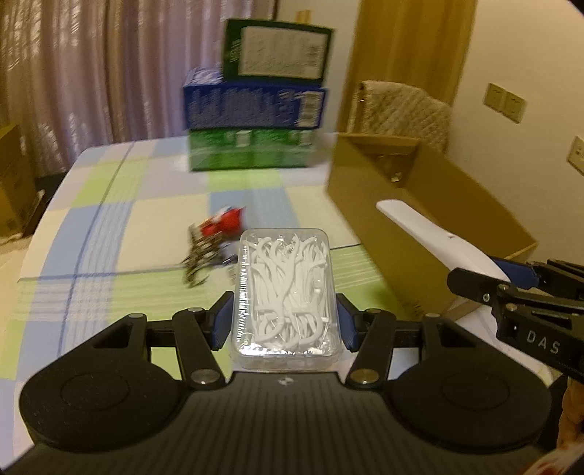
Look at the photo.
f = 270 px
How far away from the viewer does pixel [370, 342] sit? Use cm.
7.8 cm.

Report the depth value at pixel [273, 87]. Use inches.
18.2 in.

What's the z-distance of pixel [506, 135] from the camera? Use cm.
65.9 cm.

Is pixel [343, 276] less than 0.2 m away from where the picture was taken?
No.

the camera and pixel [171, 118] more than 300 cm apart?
No.

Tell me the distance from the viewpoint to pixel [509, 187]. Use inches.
27.2 in.

